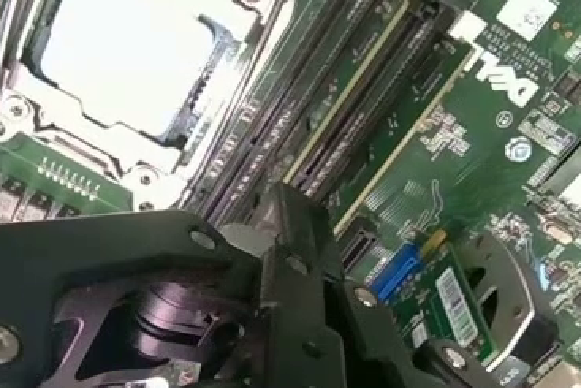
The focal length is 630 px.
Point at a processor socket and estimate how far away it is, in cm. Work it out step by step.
Pixel: (141, 21)
Edges: (4, 4), (250, 82)
Span in pixels = sqrt((250 - 4)^2 + (82 - 4)^2) = 258 px
Actual span ≈ 7.7 cm
Depth = focal length * actual span / span in pixels = 630 * 7.7 / 258 = 18.8 cm
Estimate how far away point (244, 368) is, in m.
0.098
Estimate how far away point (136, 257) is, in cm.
10.2
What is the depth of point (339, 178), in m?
0.206
